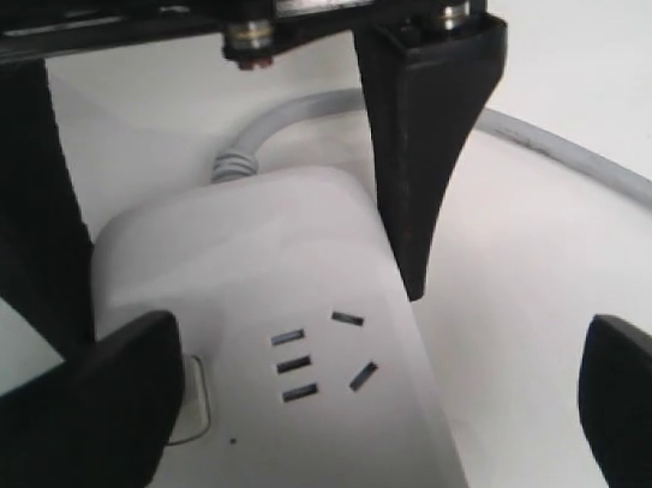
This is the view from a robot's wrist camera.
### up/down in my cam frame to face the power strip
Down

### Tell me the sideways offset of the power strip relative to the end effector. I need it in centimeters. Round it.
1 cm to the left

